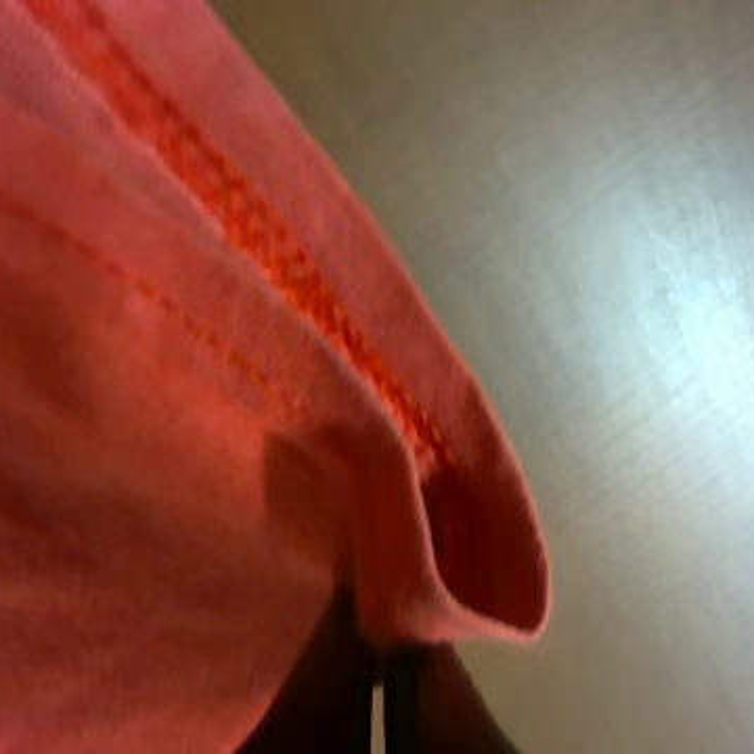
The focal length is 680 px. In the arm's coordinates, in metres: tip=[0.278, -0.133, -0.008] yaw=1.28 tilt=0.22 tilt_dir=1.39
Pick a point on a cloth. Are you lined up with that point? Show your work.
Cloth: at (103, 426)
Spot straight below the gripper: (367, 602)
Error right in the picture ≈ -0.032 m
Error up in the picture ≈ 0.031 m
Picture right, in the arm's axes = (cos(yaw), sin(yaw)) = (cos(1.28), sin(1.28)) = (0.287, 0.958)
Picture up, in the arm's axes = (-sin(yaw), cos(yaw)) = (-0.958, 0.287)
Move = error right × picture right + error up × picture up = -0.032 × (0.287, 0.958) + 0.031 × (-0.958, 0.287) = (-0.039, -0.022) m
Goal = tip + move = (0.278, -0.133) + (-0.039, -0.022) = (0.239, -0.155) m
Length of the move = √((-0.039)² + (-0.022)²) = 0.045 m
Lined up (within 0.02 m)? 0.045 ≥ 0.02, so no
